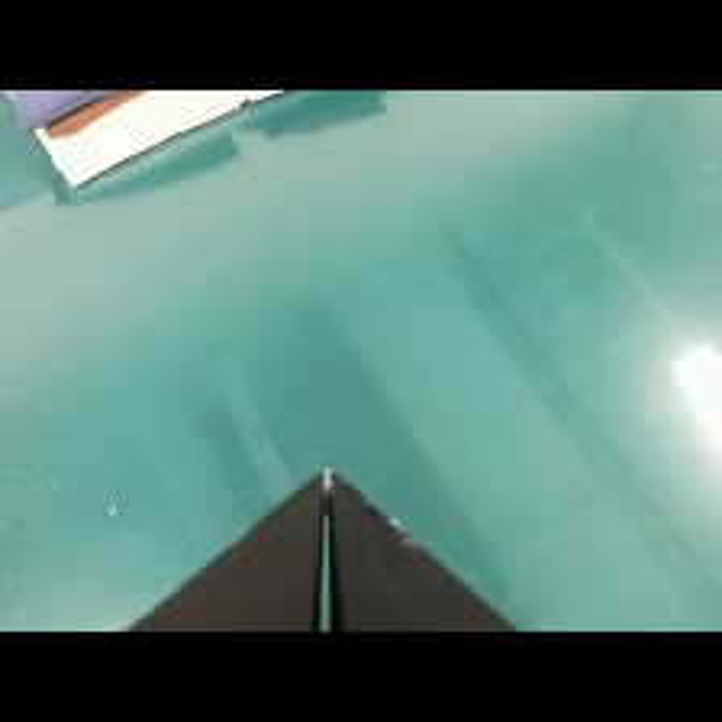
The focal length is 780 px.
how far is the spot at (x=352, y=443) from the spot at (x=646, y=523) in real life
20.6 centimetres
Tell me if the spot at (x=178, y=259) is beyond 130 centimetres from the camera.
nope
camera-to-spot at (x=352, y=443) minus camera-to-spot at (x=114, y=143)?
-11.0 centimetres
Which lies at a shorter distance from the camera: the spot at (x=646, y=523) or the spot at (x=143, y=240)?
the spot at (x=646, y=523)
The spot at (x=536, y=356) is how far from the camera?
58.0 centimetres
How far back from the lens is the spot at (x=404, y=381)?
57.5 centimetres
